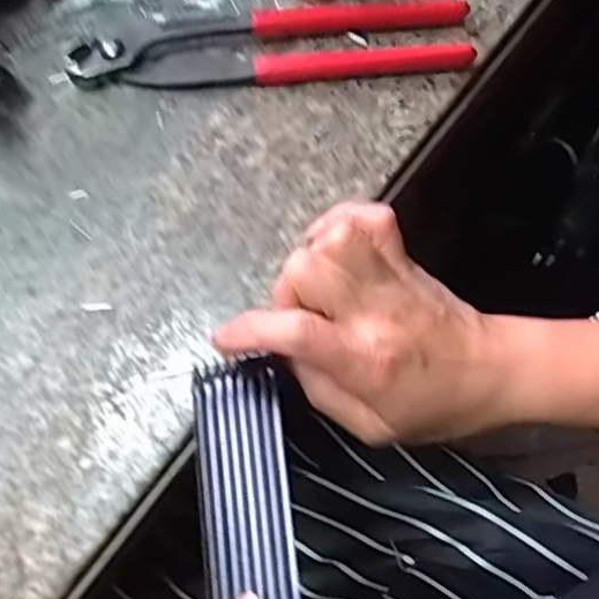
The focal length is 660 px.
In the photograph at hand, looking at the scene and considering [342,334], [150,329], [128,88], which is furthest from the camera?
[128,88]

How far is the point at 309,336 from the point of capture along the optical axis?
26.1 centimetres

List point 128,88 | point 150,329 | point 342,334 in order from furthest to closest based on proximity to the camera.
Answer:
point 128,88
point 150,329
point 342,334

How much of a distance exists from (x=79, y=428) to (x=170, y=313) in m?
0.064

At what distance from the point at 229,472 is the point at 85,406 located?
0.244 feet

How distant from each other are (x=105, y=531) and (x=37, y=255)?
0.130m

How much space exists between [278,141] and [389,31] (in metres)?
0.081

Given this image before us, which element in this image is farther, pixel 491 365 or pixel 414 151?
pixel 414 151

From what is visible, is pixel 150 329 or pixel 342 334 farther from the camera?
pixel 150 329

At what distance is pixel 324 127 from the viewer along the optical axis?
325 mm

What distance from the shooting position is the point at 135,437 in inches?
11.33

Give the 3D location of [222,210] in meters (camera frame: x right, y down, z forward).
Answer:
(-0.037, -0.042, 0.314)

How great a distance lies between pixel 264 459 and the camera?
0.875ft

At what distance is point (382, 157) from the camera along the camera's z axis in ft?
1.048

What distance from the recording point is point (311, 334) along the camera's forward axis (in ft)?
0.856

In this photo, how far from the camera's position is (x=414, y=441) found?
303 mm

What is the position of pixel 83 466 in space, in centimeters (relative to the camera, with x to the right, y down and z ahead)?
(-9.3, 7.2, 28.5)

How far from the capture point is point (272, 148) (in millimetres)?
323

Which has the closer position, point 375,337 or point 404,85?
point 375,337

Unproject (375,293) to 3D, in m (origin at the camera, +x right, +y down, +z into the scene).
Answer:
(0.032, -0.002, 0.281)

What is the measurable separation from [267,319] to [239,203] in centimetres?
7.4

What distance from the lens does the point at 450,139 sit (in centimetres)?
87.3
